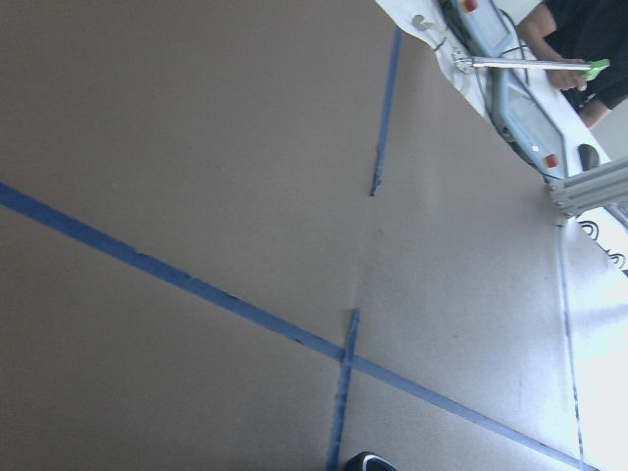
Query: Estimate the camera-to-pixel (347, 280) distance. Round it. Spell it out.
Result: Thirty-four centimetres.
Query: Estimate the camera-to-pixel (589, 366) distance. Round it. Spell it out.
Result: Fifty-eight centimetres.
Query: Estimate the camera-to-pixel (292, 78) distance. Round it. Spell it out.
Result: Thirty-six centimetres.
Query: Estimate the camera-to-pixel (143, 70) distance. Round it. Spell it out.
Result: Twenty-eight centimetres.
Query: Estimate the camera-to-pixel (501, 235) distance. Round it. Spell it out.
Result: Fifty-two centimetres.
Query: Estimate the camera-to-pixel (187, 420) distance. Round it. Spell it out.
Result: Twenty-four centimetres.
